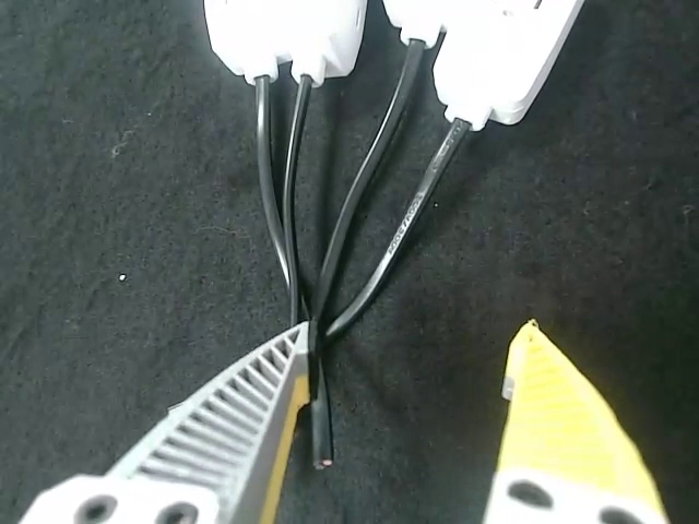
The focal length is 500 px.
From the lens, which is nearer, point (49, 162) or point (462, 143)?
point (462, 143)

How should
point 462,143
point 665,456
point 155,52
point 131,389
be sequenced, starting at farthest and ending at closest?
point 155,52
point 131,389
point 462,143
point 665,456

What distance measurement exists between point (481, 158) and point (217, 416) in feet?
0.361

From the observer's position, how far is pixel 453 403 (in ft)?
0.479

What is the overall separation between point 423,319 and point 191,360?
8.2 cm

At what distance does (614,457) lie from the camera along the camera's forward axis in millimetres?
82

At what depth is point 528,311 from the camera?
144 millimetres

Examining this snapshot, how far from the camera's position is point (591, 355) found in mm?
138

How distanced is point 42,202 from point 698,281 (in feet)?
0.759

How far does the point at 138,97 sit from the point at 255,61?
0.214 feet

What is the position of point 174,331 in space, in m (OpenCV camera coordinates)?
(-0.058, 0.027, 0.178)

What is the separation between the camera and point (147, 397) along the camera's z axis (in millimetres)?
176

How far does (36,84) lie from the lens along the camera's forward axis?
0.218m

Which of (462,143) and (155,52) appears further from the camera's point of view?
(155,52)

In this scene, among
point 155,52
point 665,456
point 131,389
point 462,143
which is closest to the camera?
point 665,456

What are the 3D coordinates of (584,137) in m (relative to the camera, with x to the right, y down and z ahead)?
(0.073, -0.035, 0.148)

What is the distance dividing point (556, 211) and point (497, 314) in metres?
0.035

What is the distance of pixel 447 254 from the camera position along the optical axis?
0.505 ft

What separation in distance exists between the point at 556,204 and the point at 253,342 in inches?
4.15

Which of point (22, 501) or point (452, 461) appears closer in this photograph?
point (452, 461)

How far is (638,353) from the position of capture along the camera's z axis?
135 millimetres

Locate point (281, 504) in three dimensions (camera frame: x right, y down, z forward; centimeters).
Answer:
(-1.8, 7.8, 15.6)

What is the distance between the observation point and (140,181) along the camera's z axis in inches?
7.60
